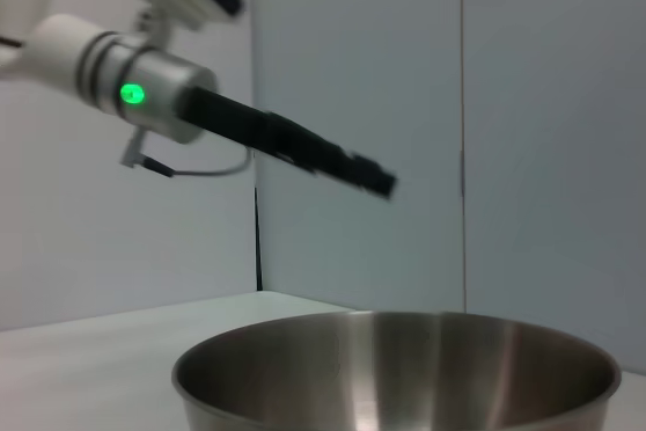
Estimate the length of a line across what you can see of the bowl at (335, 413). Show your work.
Real size: about 17.8 cm
Edge pixels: (186, 412), (604, 412)
Apparent size = 604 - 186 = 418 px
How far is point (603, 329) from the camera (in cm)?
63.1
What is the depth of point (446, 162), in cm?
74.9
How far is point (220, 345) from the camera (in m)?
0.407
